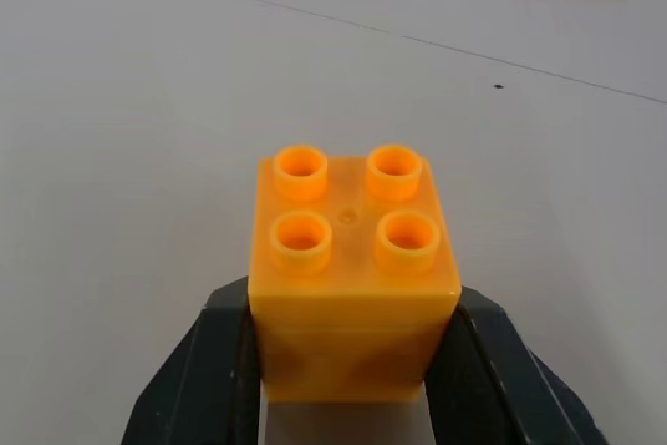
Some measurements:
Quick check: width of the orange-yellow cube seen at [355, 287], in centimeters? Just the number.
3.1
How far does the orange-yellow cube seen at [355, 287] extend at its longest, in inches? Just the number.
1.8
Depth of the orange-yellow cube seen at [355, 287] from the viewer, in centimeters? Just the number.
7.2
